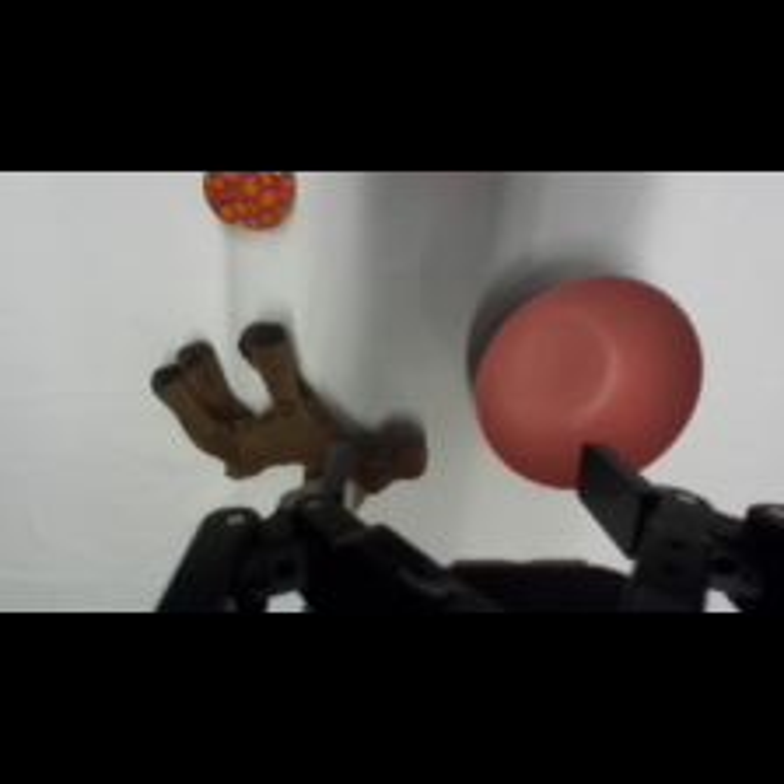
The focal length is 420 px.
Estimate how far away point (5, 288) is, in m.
0.366
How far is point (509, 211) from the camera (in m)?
0.348
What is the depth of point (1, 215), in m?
0.348
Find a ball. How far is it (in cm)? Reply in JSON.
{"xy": [250, 194], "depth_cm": 30.8}
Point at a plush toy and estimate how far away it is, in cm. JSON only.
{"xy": [281, 411], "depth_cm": 34.6}
